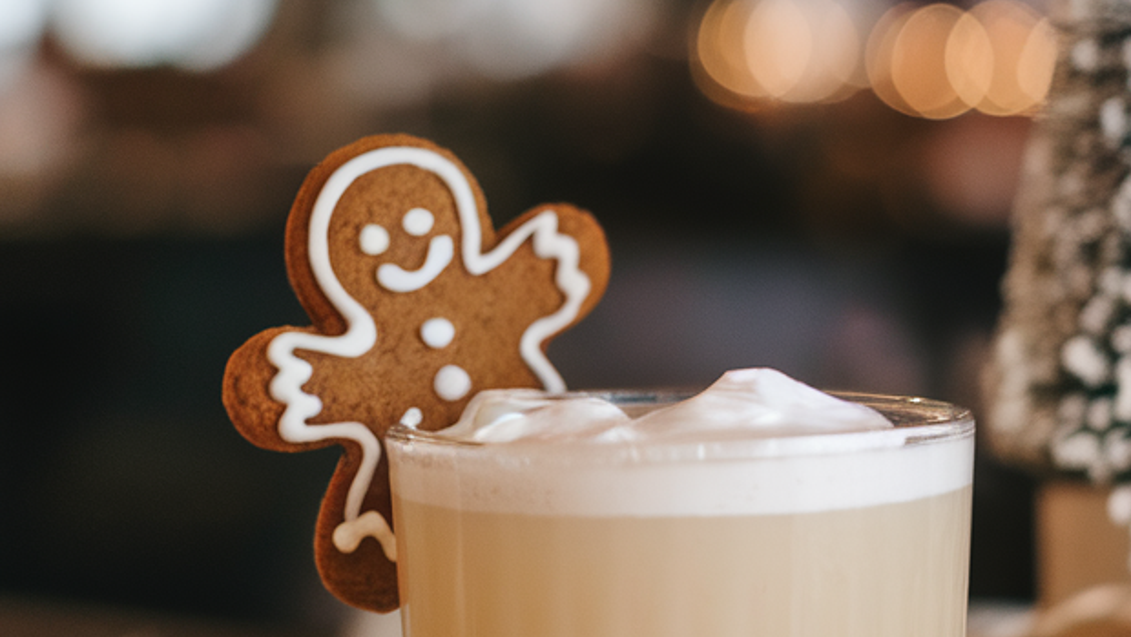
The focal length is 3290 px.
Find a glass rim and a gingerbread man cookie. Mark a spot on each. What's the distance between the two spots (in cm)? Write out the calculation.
Glass rim: pixel (697, 440), depth ≈ 43.6 cm
Gingerbread man cookie: pixel (404, 327), depth ≈ 49.4 cm
Difference in the image plane ≈ 4.7 cm
Depth difference = 49.4 − 43.6 = 5.8 cm
Distance = √(difference in the image plane² + depth difference²) = √(4.7² + 5.8²) = 7.5 cm
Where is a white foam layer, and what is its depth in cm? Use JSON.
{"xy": [684, 451], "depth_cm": 43.3}
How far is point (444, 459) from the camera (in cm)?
45.0
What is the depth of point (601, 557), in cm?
43.9
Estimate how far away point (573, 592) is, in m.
0.44
